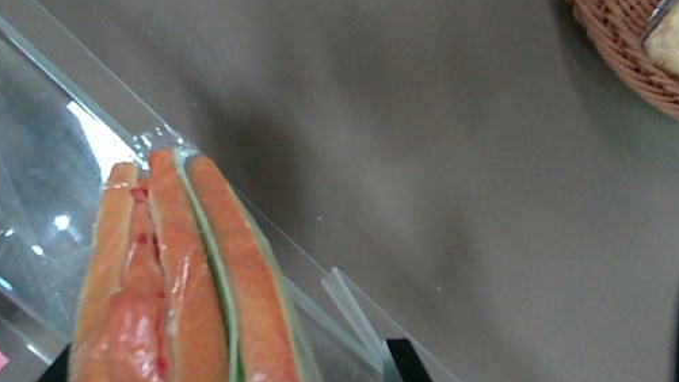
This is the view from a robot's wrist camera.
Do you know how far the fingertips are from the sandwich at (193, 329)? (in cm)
Approximately 3.4 cm.
